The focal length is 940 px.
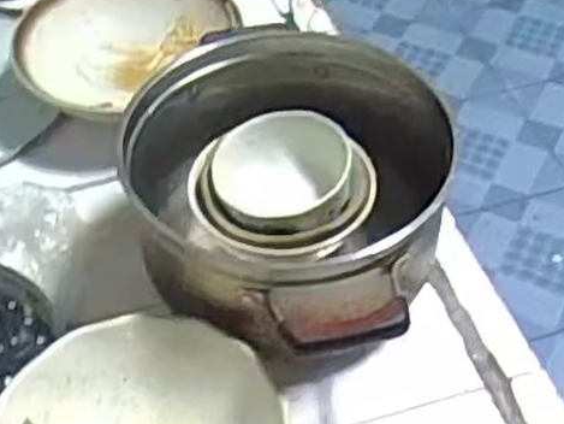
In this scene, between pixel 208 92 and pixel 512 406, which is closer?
pixel 512 406

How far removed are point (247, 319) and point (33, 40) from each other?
1.197 ft

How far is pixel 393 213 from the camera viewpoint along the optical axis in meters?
0.922

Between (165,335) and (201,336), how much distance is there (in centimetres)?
2.5

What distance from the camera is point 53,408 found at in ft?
2.059

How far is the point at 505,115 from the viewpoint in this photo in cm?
190.8

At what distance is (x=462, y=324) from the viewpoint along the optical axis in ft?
2.372

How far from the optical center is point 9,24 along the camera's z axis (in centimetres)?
100.5

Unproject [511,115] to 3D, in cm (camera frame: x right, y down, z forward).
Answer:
(47.1, -19.9, 191.3)

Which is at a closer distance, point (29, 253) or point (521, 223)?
point (29, 253)

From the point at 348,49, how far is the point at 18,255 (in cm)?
32.0

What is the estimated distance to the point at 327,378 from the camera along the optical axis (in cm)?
69.1

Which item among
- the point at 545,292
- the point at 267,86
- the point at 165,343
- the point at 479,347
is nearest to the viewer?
the point at 165,343

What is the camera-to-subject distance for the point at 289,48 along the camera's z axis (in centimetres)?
77.4

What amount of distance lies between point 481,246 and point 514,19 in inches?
27.30

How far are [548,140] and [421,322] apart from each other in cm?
124.0

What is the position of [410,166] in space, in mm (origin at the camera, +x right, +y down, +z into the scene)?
(123, -43, 891)

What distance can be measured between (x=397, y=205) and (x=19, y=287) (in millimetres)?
369

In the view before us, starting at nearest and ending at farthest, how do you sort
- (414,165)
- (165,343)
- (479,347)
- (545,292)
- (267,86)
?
(165,343) → (479,347) → (267,86) → (414,165) → (545,292)

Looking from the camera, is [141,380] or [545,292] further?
[545,292]

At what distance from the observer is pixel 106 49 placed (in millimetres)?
922

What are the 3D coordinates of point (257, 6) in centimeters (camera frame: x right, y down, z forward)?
(-3.0, -25.4, 115.3)

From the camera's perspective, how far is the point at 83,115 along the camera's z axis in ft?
2.737
